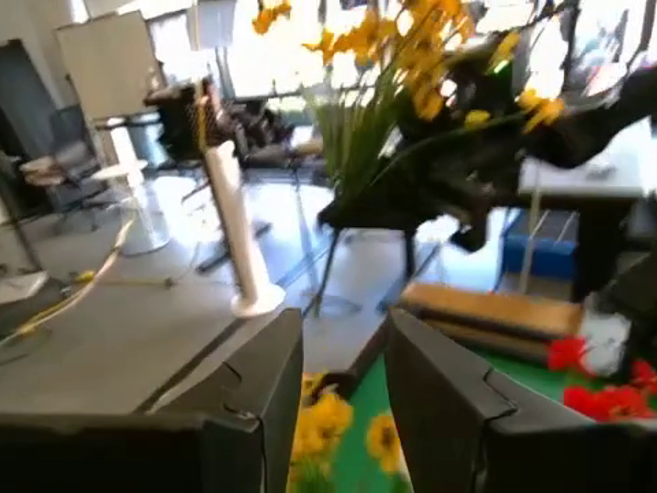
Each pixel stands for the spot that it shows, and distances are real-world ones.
Q1. What's the as-the-crow-flies distance from the spot at pixel (193, 217) to the spot at pixel (185, 433)?
A1. 3.95 m.

Q2. Is the spot at pixel (74, 21) at a shallower depth than the spot at pixel (293, 163)? Yes or no?
A2. No.

Q3. Give me the range from the camera to the spot at pixel (248, 280).
A3. 2.38 m.

Q4. Estimate depth: the spot at pixel (266, 418).
A4. 0.06 m.

Q5. If you measured straight from the spot at pixel (266, 418) to the spot at pixel (351, 249) with a ruler, what would you get?
A5. 2.83 m.

Q6. What's the range from the camera to the spot at pixel (351, 249)?
A6. 2.88 m.

Q7. Quick one: the spot at pixel (185, 433) or the spot at pixel (193, 217), which is farther out from the camera?
A7. The spot at pixel (193, 217).

